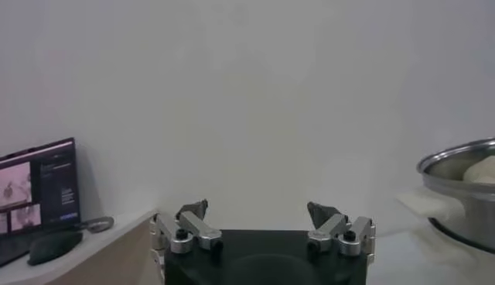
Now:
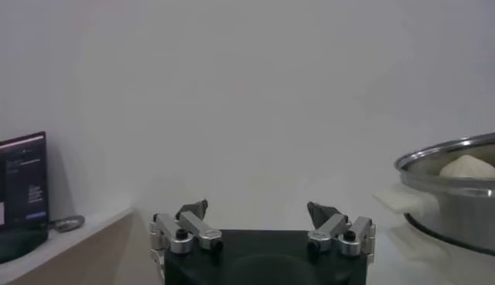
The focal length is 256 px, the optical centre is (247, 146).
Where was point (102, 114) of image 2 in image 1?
[126, 119]
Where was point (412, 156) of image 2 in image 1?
[435, 158]
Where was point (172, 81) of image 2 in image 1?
[192, 86]
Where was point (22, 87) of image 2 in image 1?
[53, 96]
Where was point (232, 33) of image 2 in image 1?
[249, 37]
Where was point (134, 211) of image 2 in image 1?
[158, 211]
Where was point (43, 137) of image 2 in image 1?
[72, 143]
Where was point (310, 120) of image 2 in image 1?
[328, 121]
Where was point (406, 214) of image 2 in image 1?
[430, 219]
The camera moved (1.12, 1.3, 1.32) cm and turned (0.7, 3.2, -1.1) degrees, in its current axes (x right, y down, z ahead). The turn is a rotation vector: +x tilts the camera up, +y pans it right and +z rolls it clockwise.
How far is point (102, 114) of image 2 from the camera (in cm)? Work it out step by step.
In image 1: (126, 119)
Lens distortion: small
With the camera's turn undone = (126, 119) rotated by (-0.7, -3.2, 1.1) degrees = (109, 119)
Shift in x = 109 - 102 = 7 px, too small to triangulate
Estimated depth ≈ 69.5 cm
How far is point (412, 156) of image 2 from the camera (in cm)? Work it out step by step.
In image 1: (435, 158)
Lens distortion: small
With the camera's turn undone = (435, 158) rotated by (-0.7, -3.2, 1.1) degrees = (414, 164)
Shift in y = 164 - 156 = 8 px, too small to triangulate
Estimated depth ≈ 40.0 cm
